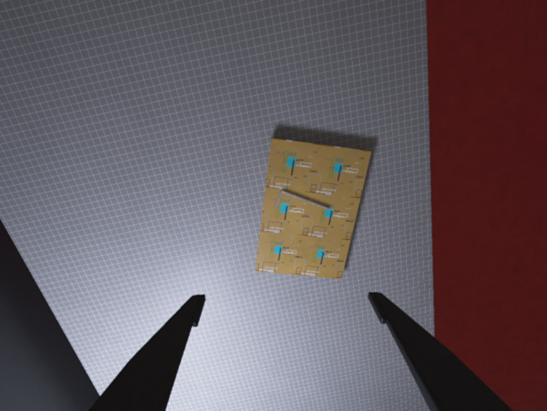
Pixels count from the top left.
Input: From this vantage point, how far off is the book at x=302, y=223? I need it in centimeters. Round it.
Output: Approximately 40 cm.
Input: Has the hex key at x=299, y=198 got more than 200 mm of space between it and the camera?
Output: Yes.
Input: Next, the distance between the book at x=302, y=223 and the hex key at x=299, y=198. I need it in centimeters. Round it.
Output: Approximately 4 cm.
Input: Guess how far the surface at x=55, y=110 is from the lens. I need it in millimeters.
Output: Approximately 353 mm.
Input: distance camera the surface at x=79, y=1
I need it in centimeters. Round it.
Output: Approximately 32 cm.
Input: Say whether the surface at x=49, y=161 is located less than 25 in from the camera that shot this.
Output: Yes.
